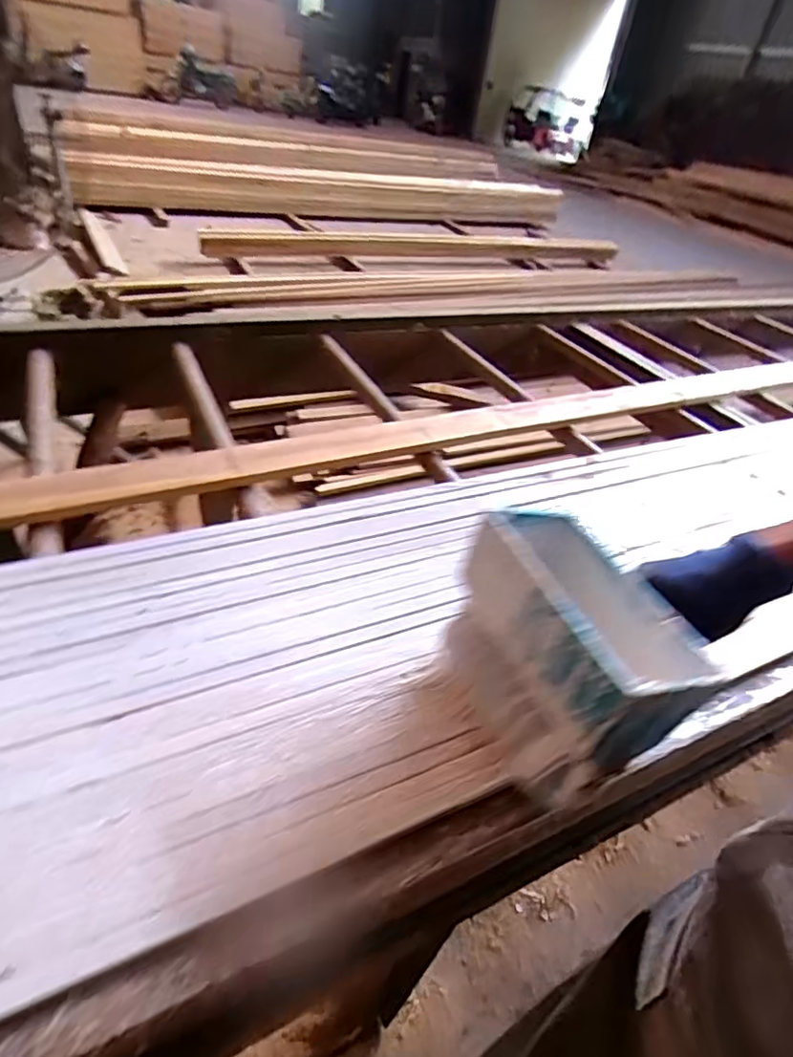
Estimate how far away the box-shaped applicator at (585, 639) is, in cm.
44.3
